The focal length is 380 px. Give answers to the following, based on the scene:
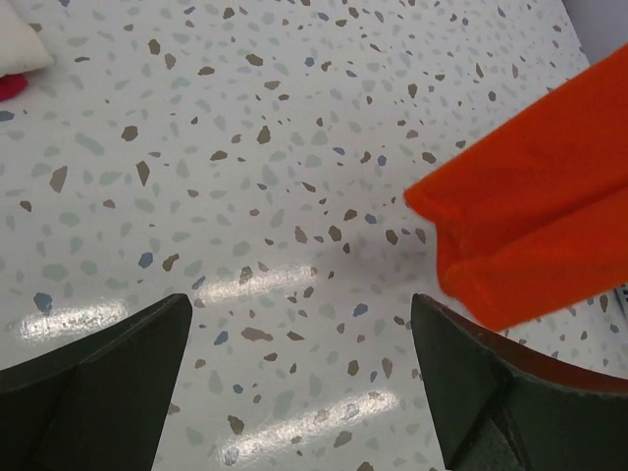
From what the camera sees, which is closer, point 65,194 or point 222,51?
point 65,194

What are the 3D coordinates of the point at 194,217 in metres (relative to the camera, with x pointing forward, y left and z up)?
(0.388, 0.128, 0.022)

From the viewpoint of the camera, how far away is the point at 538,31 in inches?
25.70

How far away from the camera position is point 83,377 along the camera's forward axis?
0.080 metres

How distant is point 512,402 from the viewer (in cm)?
7.3

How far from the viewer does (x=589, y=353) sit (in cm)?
49.8

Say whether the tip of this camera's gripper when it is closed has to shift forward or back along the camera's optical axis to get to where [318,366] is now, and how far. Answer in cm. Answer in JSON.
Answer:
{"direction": "forward", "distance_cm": 23.7}

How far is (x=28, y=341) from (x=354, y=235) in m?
0.322

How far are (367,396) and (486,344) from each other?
329 millimetres

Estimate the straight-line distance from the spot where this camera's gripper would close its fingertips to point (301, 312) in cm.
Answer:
25.2

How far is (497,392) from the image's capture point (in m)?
0.079

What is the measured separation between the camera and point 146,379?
0.359 feet

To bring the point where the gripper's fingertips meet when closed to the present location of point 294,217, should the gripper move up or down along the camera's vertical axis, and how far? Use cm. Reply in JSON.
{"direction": "up", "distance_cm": 4.8}

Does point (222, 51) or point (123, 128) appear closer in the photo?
point (123, 128)

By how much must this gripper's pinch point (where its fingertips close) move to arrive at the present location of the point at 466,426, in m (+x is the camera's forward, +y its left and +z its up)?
(-0.053, -0.045, -0.023)

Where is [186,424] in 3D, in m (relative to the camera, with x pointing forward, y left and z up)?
(0.336, 0.118, -0.165)

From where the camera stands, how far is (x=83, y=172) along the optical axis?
14.43 inches

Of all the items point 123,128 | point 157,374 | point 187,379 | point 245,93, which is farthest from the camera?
point 245,93

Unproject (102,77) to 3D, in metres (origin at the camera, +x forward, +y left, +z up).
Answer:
(0.397, 0.229, 0.170)

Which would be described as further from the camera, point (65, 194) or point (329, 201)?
point (329, 201)

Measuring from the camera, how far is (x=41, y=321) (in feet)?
1.062

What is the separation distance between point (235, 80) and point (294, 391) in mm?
349

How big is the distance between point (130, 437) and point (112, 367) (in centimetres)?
2.3

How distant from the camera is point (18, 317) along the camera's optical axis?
1.048ft

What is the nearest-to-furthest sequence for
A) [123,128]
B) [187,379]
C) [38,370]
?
[38,370], [187,379], [123,128]

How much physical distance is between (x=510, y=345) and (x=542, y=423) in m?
0.032

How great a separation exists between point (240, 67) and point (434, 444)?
1.560ft
